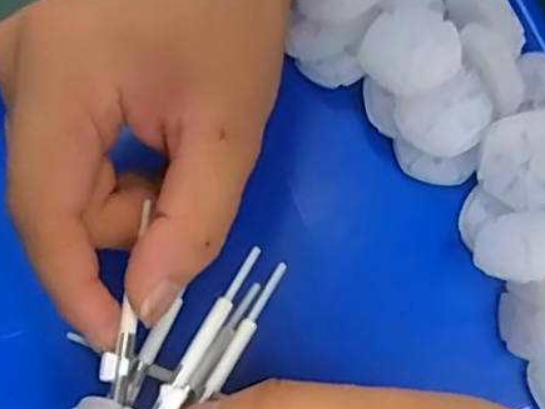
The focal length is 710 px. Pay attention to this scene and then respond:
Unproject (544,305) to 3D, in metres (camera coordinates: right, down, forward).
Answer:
(0.102, 0.039, 0.264)

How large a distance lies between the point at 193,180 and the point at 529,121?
0.140 metres

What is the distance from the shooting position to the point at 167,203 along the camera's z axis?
0.211 metres

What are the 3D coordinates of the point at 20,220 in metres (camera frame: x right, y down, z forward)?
(-0.068, 0.005, 0.192)

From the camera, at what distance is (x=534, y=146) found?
277mm

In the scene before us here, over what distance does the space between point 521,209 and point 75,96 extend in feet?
0.598

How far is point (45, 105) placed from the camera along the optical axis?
0.189 m

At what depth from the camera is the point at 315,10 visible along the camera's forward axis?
0.999 feet

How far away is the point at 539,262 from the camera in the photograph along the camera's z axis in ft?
0.866

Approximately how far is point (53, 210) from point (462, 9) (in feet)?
0.611

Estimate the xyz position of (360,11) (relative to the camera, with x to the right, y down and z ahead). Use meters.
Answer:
(0.035, -0.075, 0.298)

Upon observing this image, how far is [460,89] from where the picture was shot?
293 mm

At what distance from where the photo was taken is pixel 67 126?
190 mm

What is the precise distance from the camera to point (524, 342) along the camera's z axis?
0.896 feet

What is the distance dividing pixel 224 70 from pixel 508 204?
0.444 feet

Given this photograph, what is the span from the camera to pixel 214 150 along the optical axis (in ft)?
0.703

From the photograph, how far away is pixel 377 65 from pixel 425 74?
19mm
